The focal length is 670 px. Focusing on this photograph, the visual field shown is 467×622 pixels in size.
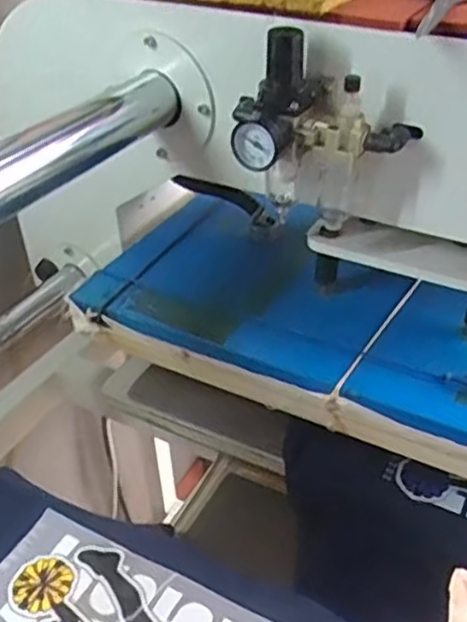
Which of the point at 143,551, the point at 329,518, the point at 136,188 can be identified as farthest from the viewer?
the point at 136,188

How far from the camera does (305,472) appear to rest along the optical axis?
669 mm

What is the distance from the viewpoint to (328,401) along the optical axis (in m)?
0.570

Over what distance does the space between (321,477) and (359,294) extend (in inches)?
7.40

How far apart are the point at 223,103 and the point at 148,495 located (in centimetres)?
98.2

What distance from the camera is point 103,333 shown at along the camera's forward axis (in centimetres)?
67.7

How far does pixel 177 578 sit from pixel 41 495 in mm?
165

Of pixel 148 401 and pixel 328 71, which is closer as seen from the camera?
pixel 328 71

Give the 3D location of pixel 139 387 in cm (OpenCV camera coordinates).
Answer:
(-10.3, 8.5, 74.0)

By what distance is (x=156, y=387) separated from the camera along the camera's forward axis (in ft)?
2.388

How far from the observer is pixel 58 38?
2.157ft

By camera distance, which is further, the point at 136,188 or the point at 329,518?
the point at 136,188

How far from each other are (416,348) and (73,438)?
876mm

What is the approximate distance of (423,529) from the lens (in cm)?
61.0

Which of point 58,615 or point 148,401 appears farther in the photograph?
point 148,401

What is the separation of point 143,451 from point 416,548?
820 mm

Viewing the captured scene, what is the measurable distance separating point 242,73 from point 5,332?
390 millimetres

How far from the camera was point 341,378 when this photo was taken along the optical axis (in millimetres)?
562

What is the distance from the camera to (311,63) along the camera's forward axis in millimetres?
541

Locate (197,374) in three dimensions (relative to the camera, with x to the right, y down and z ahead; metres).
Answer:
(-0.035, 0.061, 0.641)

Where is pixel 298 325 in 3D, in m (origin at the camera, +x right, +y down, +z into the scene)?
(0.061, 0.014, 0.623)

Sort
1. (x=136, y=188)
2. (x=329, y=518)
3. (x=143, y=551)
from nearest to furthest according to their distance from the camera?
1. (x=143, y=551)
2. (x=329, y=518)
3. (x=136, y=188)

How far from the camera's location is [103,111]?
67.5cm
